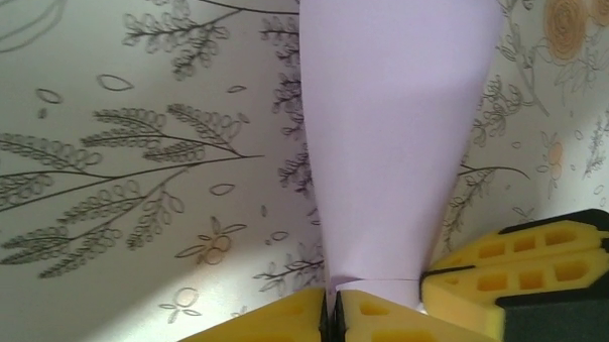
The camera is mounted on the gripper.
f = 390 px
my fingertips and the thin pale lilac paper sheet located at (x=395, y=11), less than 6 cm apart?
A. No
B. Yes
A

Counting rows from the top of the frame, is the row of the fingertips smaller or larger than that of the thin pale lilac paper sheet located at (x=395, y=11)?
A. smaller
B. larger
B

